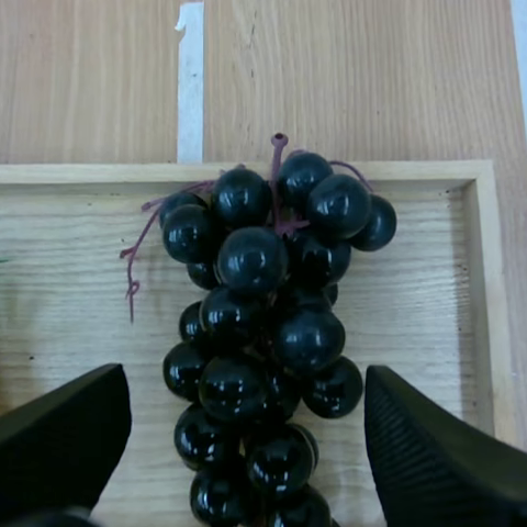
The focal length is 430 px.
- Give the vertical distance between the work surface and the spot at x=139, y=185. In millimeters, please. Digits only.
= 20
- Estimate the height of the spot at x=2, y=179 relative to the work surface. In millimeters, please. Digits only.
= 24
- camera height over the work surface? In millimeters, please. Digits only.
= 190
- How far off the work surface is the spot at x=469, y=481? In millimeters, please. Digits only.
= 127
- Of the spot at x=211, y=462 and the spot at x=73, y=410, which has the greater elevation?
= spot at x=73, y=410
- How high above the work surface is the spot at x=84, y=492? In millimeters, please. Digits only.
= 92
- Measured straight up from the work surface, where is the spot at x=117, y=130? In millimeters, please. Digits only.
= 0
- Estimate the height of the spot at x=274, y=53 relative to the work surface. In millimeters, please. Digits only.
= 0
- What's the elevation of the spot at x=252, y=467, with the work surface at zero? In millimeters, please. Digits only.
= 56
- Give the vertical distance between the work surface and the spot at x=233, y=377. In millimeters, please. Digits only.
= 63
